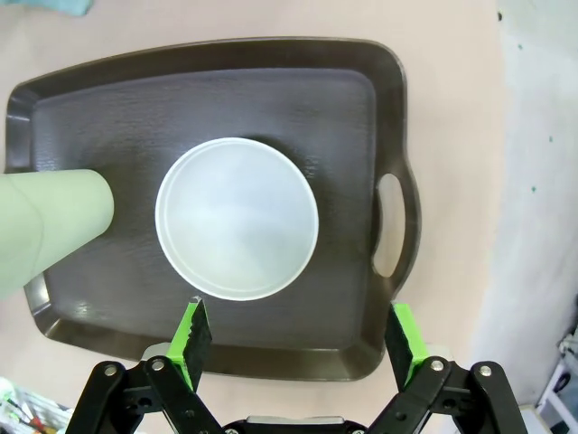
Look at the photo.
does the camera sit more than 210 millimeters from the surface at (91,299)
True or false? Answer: True.
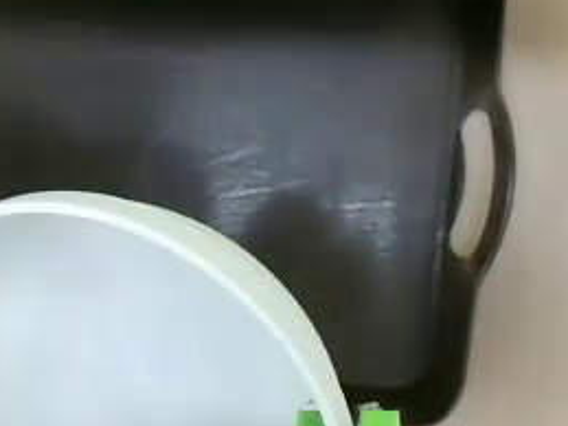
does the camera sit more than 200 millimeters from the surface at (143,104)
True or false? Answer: True.
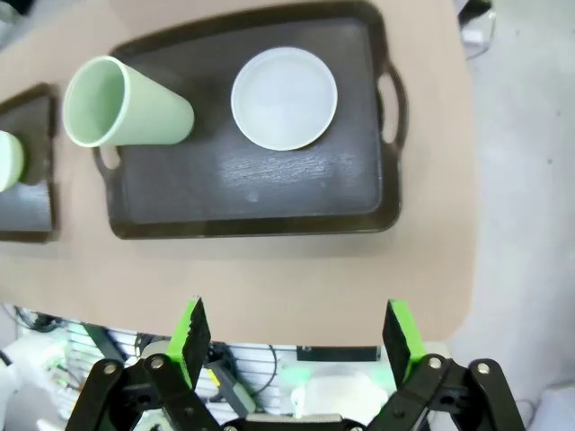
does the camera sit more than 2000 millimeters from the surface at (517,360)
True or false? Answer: False.
